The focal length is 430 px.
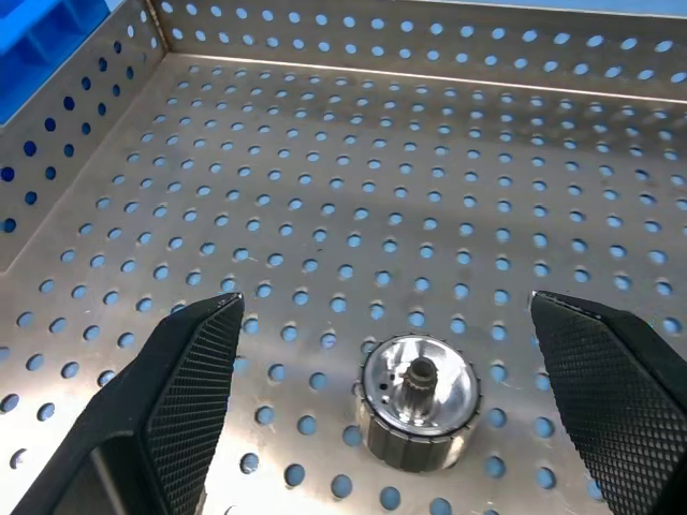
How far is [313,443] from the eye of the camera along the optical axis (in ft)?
0.520

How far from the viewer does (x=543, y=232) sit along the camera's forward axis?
0.695ft

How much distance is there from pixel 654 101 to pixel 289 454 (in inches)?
11.55

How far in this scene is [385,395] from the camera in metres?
0.137

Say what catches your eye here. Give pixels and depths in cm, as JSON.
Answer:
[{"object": "roller", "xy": [417, 400], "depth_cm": 13.5}]

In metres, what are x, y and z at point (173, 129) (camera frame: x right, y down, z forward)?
(-0.100, -0.078, 0.261)

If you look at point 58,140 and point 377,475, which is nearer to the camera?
point 377,475

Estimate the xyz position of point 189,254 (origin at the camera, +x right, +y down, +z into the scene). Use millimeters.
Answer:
(-71, -1, 208)

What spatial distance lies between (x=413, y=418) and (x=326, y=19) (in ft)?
0.783

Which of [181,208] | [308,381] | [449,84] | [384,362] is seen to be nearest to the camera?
[384,362]

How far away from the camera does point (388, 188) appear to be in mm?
229

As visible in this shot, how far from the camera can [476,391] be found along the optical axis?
0.136 meters

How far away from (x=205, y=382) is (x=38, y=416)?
13.7 cm

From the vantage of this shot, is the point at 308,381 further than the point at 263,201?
No

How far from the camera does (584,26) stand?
0.791 feet

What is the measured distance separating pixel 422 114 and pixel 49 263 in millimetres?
220

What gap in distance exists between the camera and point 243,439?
160 mm

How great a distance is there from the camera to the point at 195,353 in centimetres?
7.3
